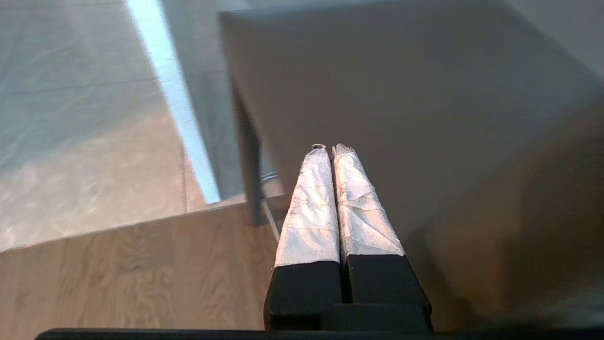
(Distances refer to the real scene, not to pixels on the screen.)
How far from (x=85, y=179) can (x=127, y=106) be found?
0.33 m

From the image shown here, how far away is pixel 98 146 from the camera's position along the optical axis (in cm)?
99.2

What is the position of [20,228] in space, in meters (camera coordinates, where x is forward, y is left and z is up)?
(0.812, 0.764, -0.148)

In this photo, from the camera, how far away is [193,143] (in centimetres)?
68.8

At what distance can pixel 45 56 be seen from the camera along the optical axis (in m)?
1.23

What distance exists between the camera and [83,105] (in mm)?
1093

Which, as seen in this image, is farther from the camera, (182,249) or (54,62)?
(54,62)

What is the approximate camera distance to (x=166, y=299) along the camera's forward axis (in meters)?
0.74

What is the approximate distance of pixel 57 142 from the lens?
0.98 m

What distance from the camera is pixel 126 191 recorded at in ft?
2.96

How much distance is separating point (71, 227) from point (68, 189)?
0.13m

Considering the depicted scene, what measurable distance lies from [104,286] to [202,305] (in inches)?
9.87

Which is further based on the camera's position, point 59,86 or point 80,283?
point 59,86

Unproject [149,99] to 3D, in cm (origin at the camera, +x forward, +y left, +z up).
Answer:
(113.5, 57.6, 27.4)

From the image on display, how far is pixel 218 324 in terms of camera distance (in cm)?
72.8

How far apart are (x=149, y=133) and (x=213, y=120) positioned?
0.22 meters

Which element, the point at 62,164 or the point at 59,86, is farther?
the point at 59,86

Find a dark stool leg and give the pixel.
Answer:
[249,170]
